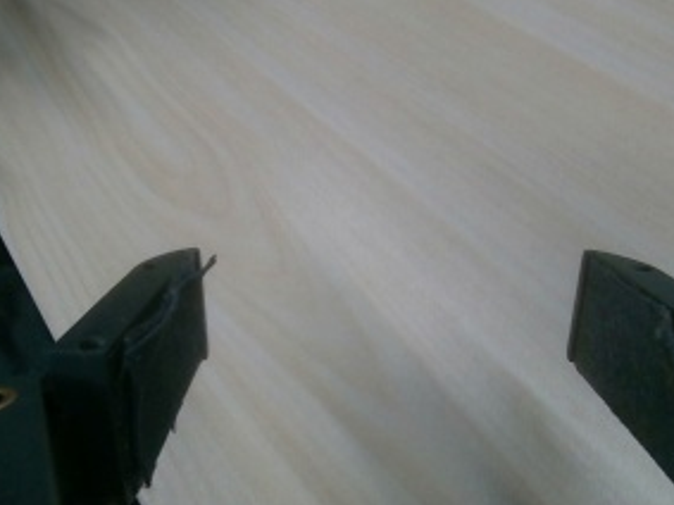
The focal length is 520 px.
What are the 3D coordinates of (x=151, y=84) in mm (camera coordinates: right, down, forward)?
(-74, -67, 204)

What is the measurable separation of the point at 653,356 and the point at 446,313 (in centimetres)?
6.6

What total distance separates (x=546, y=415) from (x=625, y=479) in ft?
0.066

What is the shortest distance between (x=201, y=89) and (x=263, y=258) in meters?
0.083

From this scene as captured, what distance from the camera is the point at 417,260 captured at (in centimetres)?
14.9

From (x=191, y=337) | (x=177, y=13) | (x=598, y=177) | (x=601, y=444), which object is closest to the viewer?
(x=191, y=337)

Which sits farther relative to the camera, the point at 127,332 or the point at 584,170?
the point at 584,170

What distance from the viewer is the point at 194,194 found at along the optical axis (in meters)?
0.174

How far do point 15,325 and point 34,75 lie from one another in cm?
11.3

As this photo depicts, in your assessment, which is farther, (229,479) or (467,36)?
(467,36)

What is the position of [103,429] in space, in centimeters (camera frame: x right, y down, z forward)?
(-2.8, 2.1, 6.2)

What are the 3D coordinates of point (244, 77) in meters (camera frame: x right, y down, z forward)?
(-0.036, -0.068, 0.199)

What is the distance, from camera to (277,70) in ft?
0.650

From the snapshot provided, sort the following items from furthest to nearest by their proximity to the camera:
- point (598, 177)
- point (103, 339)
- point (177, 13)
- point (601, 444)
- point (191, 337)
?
point (177, 13)
point (598, 177)
point (601, 444)
point (191, 337)
point (103, 339)

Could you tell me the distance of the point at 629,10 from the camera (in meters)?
0.187

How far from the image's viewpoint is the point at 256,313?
149mm

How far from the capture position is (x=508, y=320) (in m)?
0.137

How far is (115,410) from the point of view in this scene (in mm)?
62

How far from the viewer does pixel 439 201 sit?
15.8 centimetres

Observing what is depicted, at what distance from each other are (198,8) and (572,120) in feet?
0.534

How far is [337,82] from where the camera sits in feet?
0.624

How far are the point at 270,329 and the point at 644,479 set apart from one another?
96 mm

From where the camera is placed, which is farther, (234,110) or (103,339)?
(234,110)
